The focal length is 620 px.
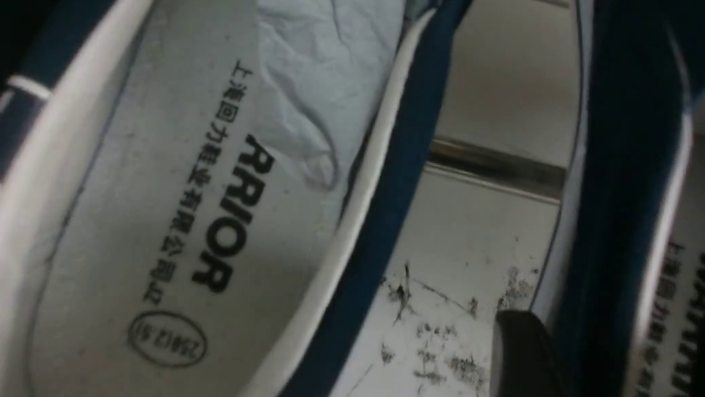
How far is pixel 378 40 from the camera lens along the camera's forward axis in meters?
0.125

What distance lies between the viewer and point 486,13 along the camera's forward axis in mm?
243

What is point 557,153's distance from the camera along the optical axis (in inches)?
9.31

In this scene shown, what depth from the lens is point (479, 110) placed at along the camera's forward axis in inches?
9.34

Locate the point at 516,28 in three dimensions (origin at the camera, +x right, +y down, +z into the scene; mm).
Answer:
(64, -66, 242)

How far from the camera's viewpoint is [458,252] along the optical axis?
231mm

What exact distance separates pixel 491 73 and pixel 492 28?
0.059ft

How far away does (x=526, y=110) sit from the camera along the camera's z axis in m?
0.238

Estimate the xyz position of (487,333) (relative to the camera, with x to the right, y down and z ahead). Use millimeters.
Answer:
(50, 50, 227)

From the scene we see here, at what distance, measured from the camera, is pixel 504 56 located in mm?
241

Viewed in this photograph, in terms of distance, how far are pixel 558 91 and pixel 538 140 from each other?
0.021 meters

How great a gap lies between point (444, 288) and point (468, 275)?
0.010m

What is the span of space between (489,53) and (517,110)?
25 mm

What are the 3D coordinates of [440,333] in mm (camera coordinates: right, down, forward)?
(33, 50, 227)

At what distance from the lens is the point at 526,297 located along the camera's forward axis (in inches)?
9.02

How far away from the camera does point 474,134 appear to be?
0.236m

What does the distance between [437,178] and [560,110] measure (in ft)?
0.180

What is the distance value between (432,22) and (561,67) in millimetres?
132
